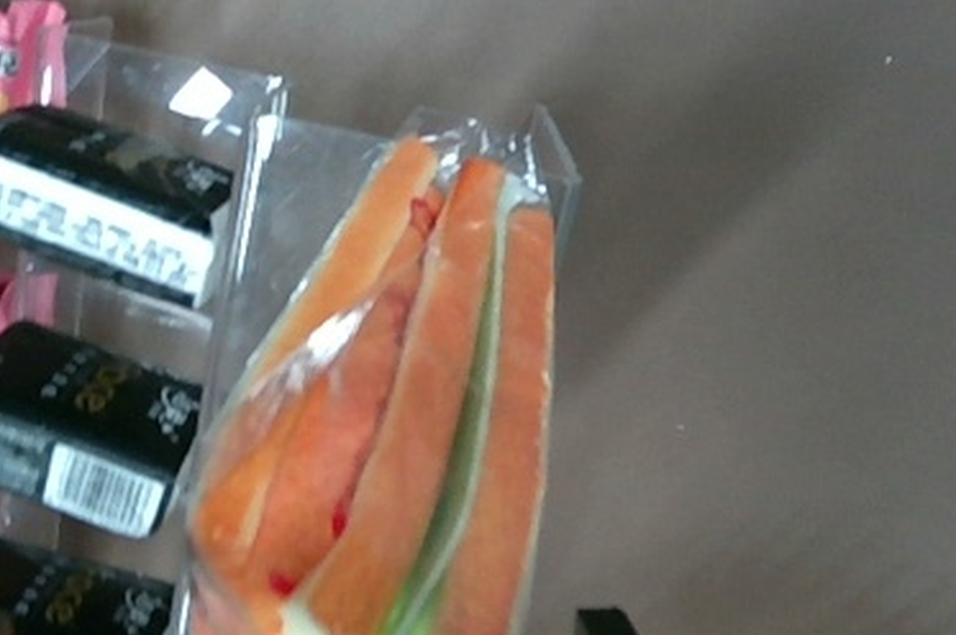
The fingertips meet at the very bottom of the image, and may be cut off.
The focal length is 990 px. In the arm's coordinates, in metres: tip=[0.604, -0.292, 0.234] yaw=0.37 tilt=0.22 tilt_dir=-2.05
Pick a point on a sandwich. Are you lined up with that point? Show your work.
Sandwich: at (390, 436)
Where the gripper would land: (303, 621)
Offset right in the image ≈ 0.013 m
Offset up in the image ≈ 0.027 m
Image right, in the arm's axes = (cos(yaw), sin(yaw)) = (cos(0.37), sin(0.37)) = (0.932, 0.362)
Image up, in the arm's axes = (-sin(yaw), cos(yaw)) = (-0.362, 0.932)
Move = offset right × image right + offset up × image up = 0.013 × (0.932, 0.362) + 0.027 × (-0.362, 0.932) = (0.002, 0.030) m
New position = tip + move = (0.604, -0.292) + (0.002, 0.030) = (0.606, -0.262) m
Length of the move = √(0.002² + 0.030²) = 0.030 m
Lined up (within 0.02 m)? 0.030 ≥ 0.02, so no
